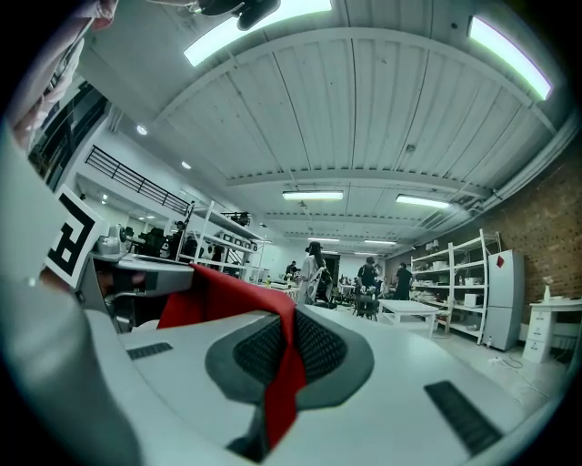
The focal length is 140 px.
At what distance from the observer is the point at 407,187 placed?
2.355 meters

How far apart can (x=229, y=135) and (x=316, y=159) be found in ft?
5.209

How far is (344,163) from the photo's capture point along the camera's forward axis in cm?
224.5

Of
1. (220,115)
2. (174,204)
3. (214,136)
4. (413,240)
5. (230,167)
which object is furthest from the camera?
(174,204)

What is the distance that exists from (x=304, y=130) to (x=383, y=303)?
3002 millimetres

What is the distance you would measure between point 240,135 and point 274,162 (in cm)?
81.3

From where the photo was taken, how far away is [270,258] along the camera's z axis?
615.0cm

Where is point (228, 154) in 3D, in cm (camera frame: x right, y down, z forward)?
(-128.4, -158.0, 236.0)

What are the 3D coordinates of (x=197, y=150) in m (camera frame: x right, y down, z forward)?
(-1.987, -1.726, 2.252)

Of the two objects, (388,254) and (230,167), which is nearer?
(230,167)

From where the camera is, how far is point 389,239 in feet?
15.965

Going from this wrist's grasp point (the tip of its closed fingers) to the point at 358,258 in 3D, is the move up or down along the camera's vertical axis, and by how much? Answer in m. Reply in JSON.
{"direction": "down", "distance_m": 1.127}

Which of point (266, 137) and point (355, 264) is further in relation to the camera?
point (355, 264)

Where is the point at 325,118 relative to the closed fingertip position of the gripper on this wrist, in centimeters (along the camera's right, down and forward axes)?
(44.5, -161.4, 140.8)

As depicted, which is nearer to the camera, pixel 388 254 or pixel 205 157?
pixel 205 157

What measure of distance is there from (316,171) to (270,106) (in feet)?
4.658

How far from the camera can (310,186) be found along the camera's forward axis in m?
3.070

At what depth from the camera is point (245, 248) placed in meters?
3.304

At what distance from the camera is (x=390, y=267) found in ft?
17.684

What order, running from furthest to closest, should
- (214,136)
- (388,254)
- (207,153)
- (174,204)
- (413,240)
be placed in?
(174,204) > (388,254) > (413,240) > (207,153) > (214,136)

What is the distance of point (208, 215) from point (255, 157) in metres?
1.414

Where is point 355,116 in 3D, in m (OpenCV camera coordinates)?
(0.823, -1.540, 1.389)

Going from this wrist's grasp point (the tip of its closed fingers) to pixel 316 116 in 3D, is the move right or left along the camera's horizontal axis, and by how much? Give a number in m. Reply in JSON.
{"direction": "right", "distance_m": 0.319}

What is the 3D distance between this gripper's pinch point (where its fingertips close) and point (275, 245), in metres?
6.209

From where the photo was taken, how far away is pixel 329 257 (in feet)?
23.399

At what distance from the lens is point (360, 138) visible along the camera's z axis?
169.1 centimetres

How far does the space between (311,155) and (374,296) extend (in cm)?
352.1
